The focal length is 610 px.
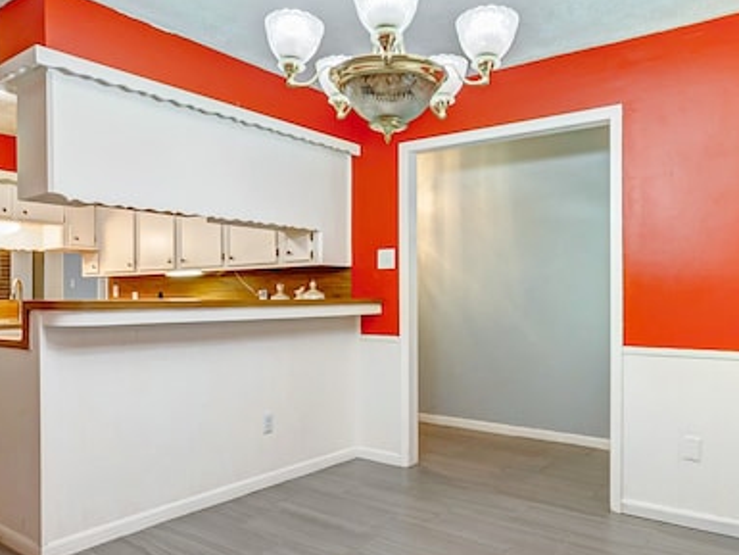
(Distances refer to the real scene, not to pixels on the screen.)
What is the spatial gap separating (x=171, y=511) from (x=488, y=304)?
2.99 m

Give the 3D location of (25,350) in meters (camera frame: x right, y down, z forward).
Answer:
(-1.48, 0.32, 2.58)

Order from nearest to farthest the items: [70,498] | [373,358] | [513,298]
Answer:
[70,498] → [373,358] → [513,298]

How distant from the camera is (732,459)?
2.89 m

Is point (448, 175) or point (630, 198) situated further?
point (448, 175)

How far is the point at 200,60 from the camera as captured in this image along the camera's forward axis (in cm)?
325

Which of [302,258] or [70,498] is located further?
[302,258]

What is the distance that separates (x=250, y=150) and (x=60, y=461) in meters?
1.90

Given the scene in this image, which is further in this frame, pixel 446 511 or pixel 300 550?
pixel 446 511

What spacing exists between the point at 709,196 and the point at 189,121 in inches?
102

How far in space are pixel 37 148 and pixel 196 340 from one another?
117cm

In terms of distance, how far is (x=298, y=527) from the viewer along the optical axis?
9.49 ft

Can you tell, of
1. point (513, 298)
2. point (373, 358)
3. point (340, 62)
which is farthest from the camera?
point (513, 298)

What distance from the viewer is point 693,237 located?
3.04 metres

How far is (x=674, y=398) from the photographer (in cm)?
305

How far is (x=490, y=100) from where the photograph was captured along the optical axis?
3683 millimetres

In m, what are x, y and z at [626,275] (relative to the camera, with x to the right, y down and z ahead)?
(1.34, 0.00, 3.22)

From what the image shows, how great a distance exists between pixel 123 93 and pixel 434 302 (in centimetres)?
320

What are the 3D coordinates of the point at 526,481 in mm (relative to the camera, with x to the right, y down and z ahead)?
(949, 1235, 3655)

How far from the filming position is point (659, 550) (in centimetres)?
266

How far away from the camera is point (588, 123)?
3.36m

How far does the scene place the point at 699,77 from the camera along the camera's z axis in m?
3.06

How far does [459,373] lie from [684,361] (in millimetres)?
2281
